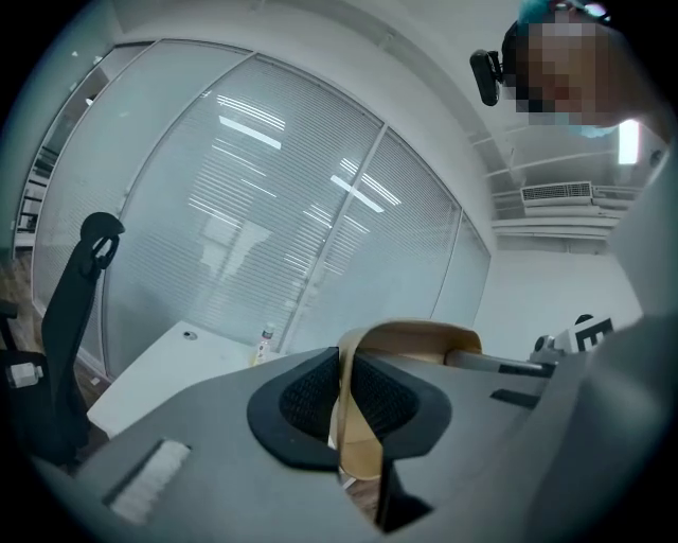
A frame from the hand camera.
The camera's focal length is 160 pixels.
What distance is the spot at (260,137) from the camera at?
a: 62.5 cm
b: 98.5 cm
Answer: a
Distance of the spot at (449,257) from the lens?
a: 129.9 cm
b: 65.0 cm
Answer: a
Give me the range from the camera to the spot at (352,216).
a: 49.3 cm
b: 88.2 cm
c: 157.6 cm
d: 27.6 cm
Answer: b
